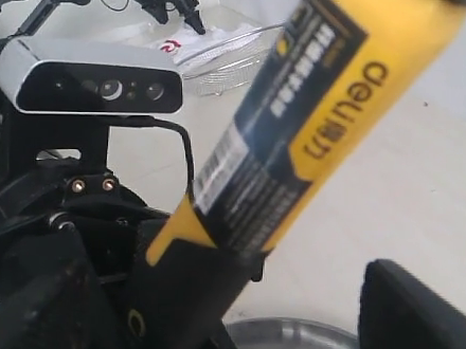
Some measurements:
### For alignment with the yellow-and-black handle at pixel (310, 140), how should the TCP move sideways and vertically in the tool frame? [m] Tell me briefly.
The offset is 0.016 metres right and 0.040 metres up.

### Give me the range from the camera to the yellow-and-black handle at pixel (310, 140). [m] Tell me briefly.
It's roughly 0.103 metres from the lens.

